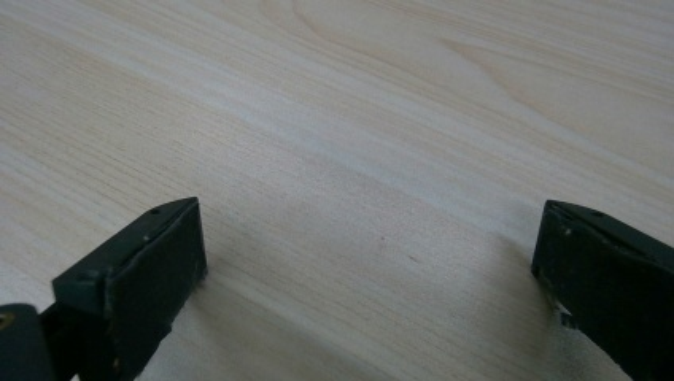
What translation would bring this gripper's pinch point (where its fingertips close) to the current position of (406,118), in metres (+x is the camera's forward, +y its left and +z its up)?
(0.011, -0.016, 0.032)

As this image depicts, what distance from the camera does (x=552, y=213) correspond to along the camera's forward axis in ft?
0.266

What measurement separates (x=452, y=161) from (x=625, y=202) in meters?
0.055

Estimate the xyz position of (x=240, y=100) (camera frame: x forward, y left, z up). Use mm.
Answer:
(127, 35, 33)

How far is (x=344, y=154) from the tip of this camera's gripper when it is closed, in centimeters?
2.0

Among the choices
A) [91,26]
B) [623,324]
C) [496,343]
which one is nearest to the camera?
[623,324]

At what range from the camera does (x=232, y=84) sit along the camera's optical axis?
5.13 inches

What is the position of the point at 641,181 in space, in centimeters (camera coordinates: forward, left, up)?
(11.2, -10.0, 0.3)

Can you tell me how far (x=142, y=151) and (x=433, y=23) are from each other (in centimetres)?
12.5

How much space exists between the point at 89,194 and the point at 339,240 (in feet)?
0.268

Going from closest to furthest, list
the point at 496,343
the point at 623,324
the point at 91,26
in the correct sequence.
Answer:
the point at 623,324 → the point at 496,343 → the point at 91,26

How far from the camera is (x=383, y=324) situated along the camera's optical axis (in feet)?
0.307

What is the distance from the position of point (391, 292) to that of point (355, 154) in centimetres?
4.6

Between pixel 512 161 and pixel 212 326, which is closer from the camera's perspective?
pixel 212 326

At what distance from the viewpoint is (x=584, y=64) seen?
5.30 inches

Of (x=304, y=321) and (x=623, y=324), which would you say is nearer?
(x=623, y=324)

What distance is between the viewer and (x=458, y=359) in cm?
9.0

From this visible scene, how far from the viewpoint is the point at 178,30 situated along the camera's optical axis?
0.143 meters

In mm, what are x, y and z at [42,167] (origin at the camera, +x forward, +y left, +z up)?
(115, 98, 8)

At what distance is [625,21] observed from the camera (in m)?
0.145

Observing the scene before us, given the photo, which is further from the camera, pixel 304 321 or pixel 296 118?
pixel 296 118

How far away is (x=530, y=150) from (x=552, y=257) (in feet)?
0.160

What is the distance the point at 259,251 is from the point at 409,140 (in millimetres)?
62

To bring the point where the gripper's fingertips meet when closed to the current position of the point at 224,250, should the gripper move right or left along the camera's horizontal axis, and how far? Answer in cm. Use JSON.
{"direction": "left", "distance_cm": 4.2}

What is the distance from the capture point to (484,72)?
0.436 ft

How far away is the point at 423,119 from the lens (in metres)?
0.123

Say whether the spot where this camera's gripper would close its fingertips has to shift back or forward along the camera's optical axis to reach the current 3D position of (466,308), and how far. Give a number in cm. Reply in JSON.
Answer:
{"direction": "back", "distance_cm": 1.7}
